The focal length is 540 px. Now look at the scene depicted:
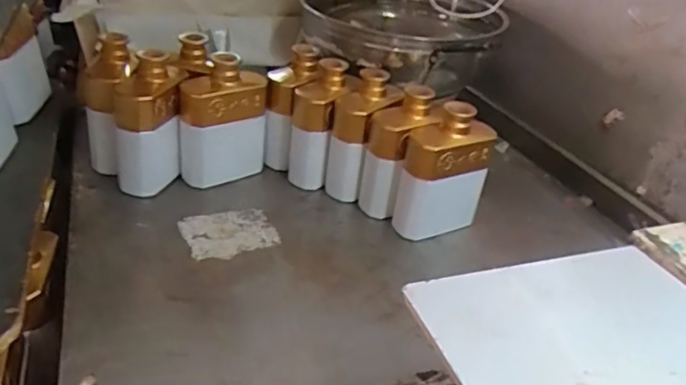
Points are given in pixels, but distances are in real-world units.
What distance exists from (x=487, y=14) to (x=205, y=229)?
50.6 centimetres

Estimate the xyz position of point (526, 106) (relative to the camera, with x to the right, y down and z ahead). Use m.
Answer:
(0.282, -0.132, 0.830)

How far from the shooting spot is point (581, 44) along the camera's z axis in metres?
0.76

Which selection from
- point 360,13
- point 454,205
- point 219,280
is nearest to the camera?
point 219,280

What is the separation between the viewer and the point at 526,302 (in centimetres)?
45.1

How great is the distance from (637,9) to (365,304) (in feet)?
1.71

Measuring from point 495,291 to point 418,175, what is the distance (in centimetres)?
20.1

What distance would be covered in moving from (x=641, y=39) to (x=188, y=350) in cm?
66.5

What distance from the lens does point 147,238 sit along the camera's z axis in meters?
0.63

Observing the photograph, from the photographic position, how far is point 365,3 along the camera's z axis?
936mm

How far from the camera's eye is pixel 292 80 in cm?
72.9

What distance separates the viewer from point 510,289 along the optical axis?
0.45 m

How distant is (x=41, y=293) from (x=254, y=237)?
0.23 meters

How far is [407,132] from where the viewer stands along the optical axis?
24.81 inches

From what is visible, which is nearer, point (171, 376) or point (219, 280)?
point (171, 376)

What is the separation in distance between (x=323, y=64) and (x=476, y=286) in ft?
1.20

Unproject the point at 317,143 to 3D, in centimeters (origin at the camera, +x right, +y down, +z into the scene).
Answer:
(-3.3, -6.4, 70.2)

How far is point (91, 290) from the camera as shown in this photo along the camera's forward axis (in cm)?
54.7

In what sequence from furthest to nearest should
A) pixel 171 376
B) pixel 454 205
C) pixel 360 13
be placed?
pixel 360 13 → pixel 454 205 → pixel 171 376

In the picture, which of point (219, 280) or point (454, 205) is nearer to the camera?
point (219, 280)

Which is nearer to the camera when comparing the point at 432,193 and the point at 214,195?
the point at 432,193

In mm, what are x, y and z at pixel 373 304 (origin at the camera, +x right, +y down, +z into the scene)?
(32, 116, 556)

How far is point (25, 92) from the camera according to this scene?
2.653 feet
